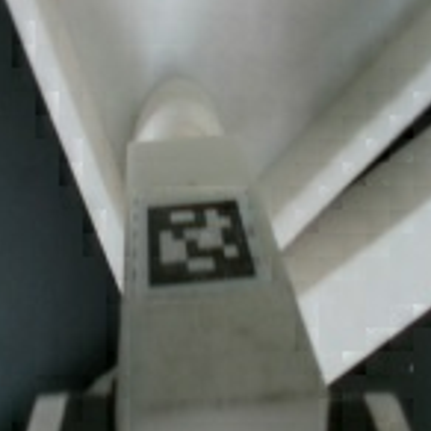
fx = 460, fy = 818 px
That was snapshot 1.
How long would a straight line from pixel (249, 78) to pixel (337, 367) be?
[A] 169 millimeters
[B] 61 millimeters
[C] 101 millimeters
B
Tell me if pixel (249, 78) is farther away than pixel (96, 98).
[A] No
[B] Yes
B
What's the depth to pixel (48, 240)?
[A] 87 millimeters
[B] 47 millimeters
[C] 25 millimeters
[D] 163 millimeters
D
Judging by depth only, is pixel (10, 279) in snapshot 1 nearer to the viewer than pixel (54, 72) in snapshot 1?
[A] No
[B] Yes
A
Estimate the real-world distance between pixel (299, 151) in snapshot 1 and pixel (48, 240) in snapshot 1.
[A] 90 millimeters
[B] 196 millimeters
A
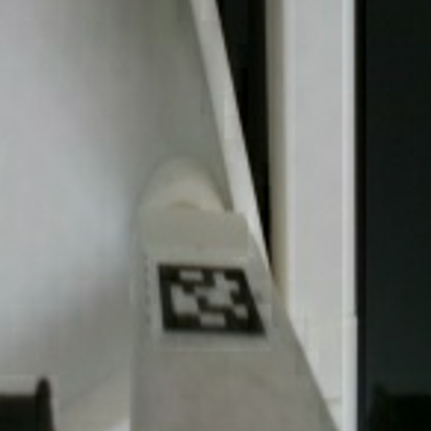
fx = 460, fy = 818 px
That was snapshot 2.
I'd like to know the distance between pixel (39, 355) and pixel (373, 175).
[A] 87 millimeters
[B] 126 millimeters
B
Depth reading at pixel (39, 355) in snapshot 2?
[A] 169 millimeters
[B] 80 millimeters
A
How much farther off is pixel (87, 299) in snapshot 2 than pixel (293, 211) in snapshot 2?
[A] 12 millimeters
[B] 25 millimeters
B
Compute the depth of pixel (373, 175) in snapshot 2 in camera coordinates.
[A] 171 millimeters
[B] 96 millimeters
A
